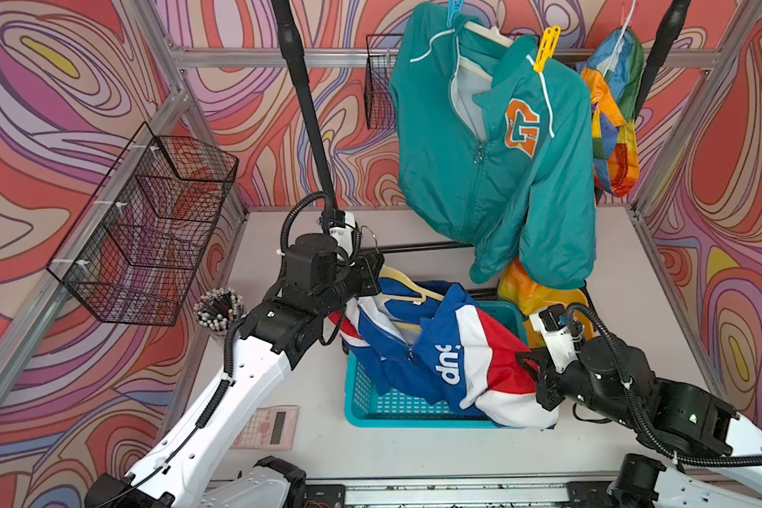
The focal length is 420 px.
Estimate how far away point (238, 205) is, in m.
1.22
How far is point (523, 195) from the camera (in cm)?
65.1
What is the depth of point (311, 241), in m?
0.57
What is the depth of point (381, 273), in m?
0.74
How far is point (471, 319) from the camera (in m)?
0.69
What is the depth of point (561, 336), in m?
0.59
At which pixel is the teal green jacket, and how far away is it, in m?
(500, 162), 0.740 m
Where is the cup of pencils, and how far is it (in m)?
(214, 309), 0.817 m
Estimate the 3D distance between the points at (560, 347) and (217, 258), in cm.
94.3
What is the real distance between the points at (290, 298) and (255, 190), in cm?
75.3
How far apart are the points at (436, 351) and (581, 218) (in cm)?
34.5
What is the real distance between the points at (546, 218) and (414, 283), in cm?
25.3
